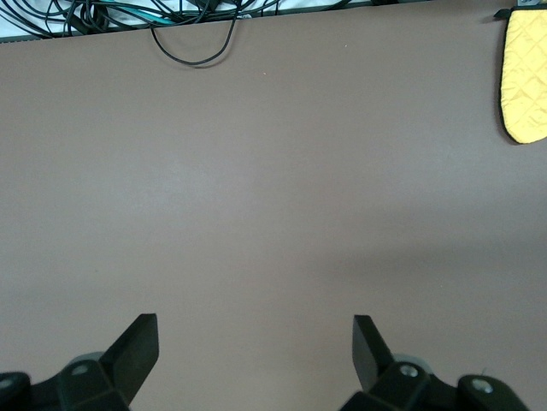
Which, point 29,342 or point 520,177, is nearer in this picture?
point 520,177

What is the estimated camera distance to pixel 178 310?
2.063 ft

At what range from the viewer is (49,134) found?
626 mm

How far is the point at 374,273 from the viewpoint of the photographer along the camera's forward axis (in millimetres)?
611

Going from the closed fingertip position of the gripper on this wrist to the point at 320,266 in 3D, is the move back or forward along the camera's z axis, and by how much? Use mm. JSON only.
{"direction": "forward", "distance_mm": 450}

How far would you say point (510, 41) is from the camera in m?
0.57

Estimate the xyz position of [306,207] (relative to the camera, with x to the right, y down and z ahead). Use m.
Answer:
(0.056, -0.003, 0.611)

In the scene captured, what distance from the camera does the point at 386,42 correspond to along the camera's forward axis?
0.59 meters

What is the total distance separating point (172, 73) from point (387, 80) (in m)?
0.40

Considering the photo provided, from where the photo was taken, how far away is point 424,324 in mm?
611

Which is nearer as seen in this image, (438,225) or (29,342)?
(438,225)

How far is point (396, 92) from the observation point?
598 millimetres

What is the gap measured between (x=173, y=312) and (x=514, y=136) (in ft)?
2.29

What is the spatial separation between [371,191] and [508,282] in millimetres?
303

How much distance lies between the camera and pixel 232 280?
2.041 ft

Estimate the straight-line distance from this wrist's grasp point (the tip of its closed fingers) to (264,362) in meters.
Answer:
0.52

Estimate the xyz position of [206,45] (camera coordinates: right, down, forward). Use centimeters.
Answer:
(-12.9, -30.1, 60.8)

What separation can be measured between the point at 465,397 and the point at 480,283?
0.61 m

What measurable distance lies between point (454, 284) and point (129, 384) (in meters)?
0.62

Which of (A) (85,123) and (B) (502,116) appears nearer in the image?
(B) (502,116)

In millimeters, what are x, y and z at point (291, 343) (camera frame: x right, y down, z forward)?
(28, 253, 622)

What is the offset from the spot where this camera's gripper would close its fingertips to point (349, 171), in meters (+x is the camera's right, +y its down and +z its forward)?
(0.144, -0.131, 0.442)

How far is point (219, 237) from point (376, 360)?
0.53m

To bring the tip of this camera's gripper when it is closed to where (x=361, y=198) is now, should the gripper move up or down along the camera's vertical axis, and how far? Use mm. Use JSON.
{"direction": "up", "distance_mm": 82}

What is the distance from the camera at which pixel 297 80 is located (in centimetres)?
60.4
